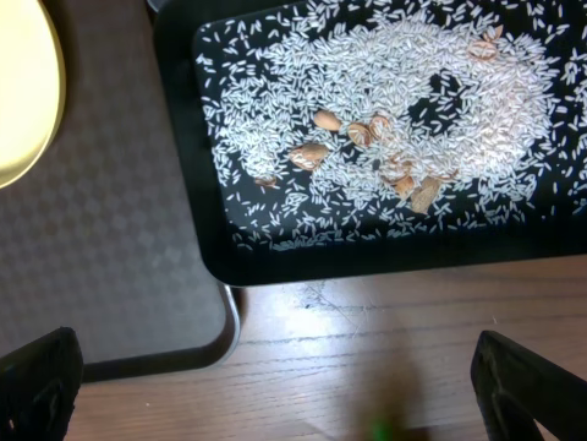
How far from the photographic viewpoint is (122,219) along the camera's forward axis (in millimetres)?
309

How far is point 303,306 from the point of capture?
0.315 m

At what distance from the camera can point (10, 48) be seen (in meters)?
0.278

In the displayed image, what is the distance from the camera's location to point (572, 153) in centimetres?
26.2

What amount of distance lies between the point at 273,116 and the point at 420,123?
98 millimetres

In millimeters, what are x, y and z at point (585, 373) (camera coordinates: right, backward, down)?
(217, -307, 114)

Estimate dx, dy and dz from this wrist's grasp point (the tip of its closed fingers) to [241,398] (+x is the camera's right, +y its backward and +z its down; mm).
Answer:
(-40, -251, 122)

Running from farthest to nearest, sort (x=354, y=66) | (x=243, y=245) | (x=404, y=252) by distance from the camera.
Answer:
(x=243, y=245), (x=404, y=252), (x=354, y=66)

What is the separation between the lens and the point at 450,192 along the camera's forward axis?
0.277 m

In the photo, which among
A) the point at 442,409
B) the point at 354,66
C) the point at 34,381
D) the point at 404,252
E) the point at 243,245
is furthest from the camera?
the point at 442,409

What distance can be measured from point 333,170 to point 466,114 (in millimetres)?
92

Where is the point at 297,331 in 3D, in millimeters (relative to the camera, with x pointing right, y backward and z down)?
(3, -322, 89)

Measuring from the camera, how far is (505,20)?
9.62 inches

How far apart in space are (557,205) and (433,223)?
7.9 cm

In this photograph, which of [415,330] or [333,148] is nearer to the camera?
[333,148]

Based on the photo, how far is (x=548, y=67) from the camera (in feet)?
0.818

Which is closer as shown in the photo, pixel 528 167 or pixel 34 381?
pixel 34 381

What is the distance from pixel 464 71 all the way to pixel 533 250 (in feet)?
0.401

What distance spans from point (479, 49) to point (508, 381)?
8.95 inches

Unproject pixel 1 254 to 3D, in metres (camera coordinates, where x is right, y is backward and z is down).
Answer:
(-0.254, -0.329, 0.029)

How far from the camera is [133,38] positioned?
0.882ft

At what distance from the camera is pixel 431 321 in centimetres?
30.7

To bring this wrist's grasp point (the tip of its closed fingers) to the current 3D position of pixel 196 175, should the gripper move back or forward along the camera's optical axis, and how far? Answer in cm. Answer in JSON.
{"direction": "forward", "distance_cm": 18.6}

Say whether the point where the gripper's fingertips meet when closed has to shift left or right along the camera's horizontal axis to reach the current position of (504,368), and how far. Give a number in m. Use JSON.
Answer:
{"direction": "right", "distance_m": 0.050}

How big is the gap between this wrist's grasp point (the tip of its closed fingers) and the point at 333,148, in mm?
202

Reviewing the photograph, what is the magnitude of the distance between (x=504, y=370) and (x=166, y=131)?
261mm
